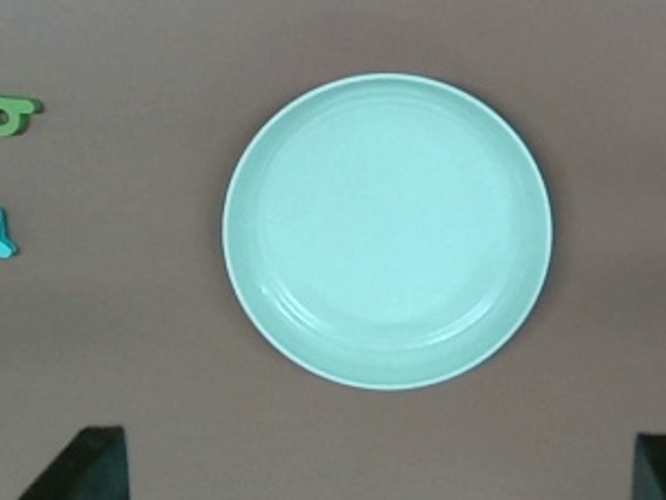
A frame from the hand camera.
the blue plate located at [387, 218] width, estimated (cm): 19.9
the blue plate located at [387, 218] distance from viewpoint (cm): 53.7
